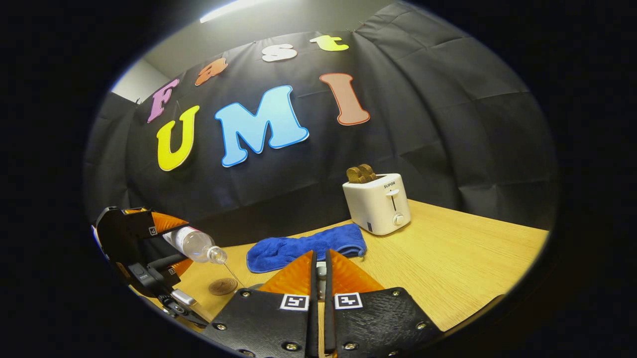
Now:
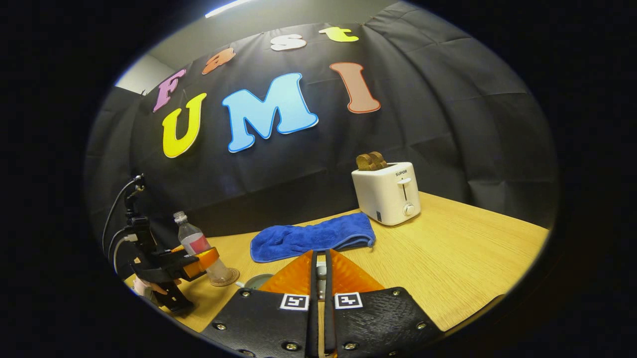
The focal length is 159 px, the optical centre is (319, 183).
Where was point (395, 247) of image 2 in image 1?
[385, 256]
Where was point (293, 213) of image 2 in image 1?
[286, 225]
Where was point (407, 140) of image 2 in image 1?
[397, 150]
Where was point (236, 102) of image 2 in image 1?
[228, 115]
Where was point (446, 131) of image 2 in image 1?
[435, 139]
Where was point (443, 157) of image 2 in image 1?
[433, 164]
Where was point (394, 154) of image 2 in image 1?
[385, 164]
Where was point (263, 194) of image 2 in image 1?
[257, 207]
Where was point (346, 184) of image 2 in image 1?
[337, 196]
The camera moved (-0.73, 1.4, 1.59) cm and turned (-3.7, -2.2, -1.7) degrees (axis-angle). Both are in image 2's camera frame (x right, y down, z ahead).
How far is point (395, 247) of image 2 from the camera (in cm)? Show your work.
In image 1: (385, 256)
Lens distortion: too large to triangulate
Depth by eye: about 26.3 cm
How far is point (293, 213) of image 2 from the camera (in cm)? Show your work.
In image 1: (286, 225)
Lens distortion: too large to triangulate
Depth by eye: about 58.2 cm
